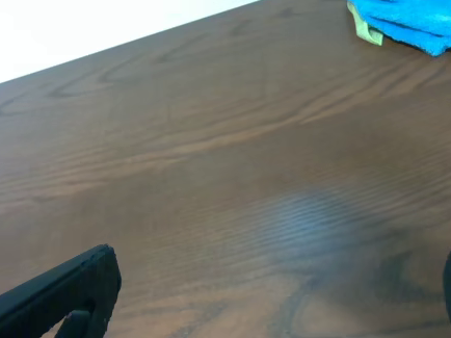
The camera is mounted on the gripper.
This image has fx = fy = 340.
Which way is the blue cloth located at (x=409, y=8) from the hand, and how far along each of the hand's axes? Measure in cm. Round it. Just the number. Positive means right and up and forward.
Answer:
[17, 6, 39]
